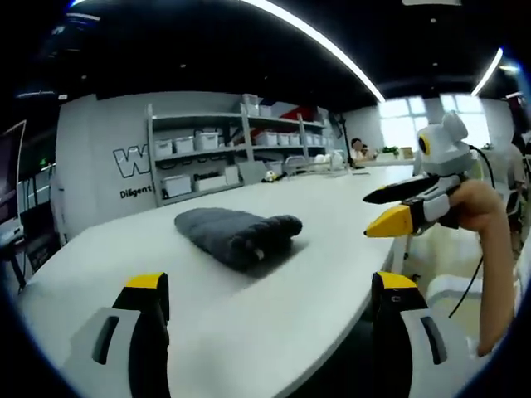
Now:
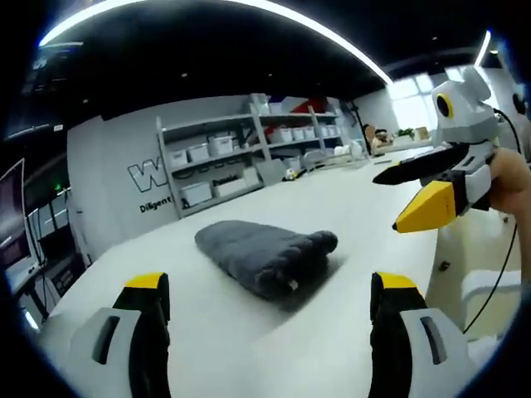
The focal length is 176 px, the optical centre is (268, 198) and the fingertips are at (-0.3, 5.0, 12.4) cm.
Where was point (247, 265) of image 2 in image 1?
[221, 236]
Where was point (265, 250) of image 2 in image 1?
[238, 226]
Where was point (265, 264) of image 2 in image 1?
[236, 232]
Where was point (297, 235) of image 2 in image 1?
[268, 218]
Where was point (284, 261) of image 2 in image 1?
[254, 232]
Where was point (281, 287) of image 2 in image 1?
[249, 255]
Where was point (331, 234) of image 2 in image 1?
[297, 220]
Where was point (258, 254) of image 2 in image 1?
[231, 228]
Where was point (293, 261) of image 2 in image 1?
[261, 233]
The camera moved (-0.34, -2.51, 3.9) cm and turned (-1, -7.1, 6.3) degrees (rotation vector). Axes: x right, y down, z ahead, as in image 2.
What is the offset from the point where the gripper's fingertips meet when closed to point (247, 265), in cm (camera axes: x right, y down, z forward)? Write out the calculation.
Same point in image 1: (221, 236)
Lens distortion: too large to triangulate
Depth by eye ≈ 17.7 cm
Right of the camera ≈ -2.3 cm
Down from the camera ≈ 7.2 cm
Offset = (right, down, depth) - fingertips = (-2.3, 7.2, 17.7) - (-0.3, 5.0, 12.4) = (-2.0, 2.2, 5.3) cm
Between the fingers? no
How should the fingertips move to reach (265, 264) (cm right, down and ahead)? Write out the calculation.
Same point in image 1: (236, 232)
Lens distortion: small
With the camera's turn undone = (236, 232) rotated by (1, 7.1, -6.3) degrees = (262, 230)
Disparity in y = 230 - 264 = -34 px
Pixels from centre = 230 - 198 = 32 px
Depth = (focal length * move down - pixels from centre * move ahead) / disparity = (176 * (-2.51) - 32 * 3.9) / (-34) = (-441.76 - 124.8) / (-34) = -566.56 / (-34) = 16.7 cm
Right of the camera ≈ -0.4 cm
Down from the camera ≈ 6.6 cm
Offset = (right, down, depth) - fingertips = (-0.4, 6.6, 16.7) - (-0.3, 5.0, 12.4) = (-0.1, 1.6, 4.3) cm
Between the fingers? no
